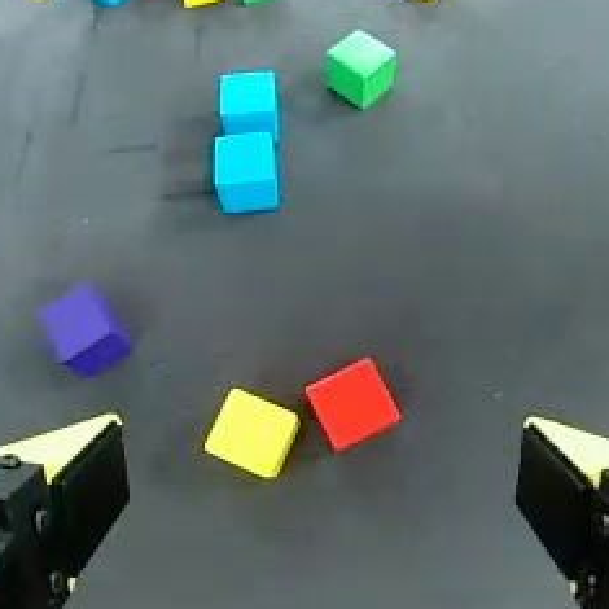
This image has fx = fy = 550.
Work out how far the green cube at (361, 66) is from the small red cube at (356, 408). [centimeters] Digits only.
18.7
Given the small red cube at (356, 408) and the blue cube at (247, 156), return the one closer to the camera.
small red cube
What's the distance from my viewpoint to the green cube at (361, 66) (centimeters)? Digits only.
30.1
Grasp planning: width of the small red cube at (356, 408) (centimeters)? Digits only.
3.2
